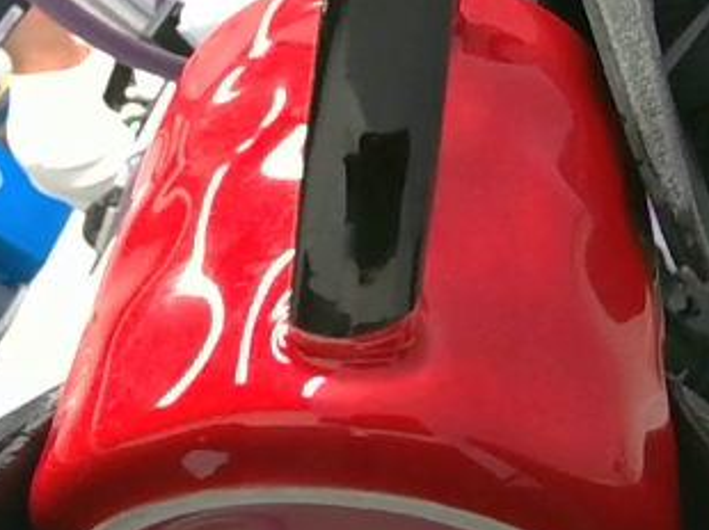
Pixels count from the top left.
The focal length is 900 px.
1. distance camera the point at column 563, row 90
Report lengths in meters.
0.126 meters.
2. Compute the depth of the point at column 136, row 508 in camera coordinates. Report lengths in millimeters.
93 millimeters.
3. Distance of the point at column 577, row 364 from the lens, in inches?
3.8 inches.
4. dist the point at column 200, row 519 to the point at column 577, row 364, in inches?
1.7 inches.
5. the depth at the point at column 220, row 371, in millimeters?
89 millimeters.
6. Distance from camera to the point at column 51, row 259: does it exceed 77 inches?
Yes.
